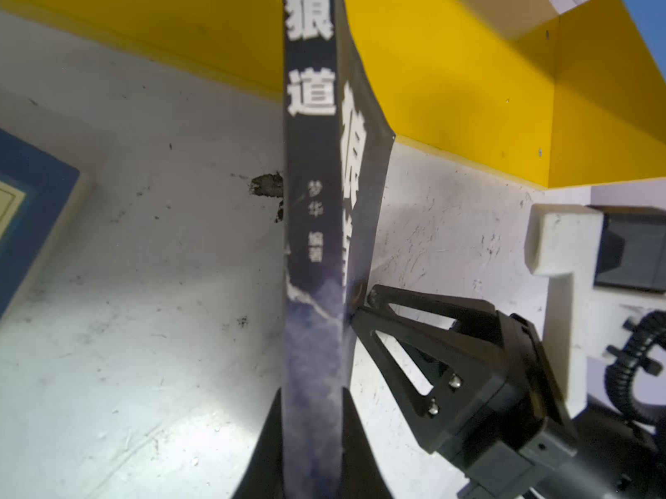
pixel (46, 330) range from camera:
109 mm
estimated 3D distance, pixel (27, 464) to pixel (213, 476):
82 mm
pixel (213, 476) depth value:
154 mm
